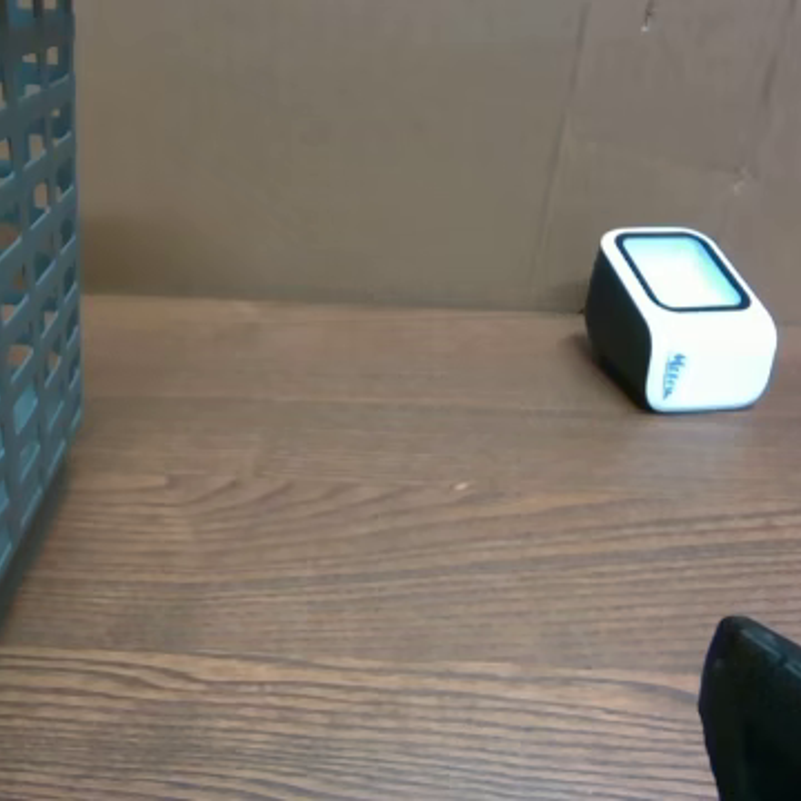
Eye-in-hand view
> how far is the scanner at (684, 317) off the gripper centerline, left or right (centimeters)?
It comes to 23.8cm right.
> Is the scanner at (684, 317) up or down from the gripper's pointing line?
Move the gripper down.
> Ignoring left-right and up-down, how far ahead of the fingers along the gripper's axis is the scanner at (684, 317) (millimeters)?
365mm from the fingertips.
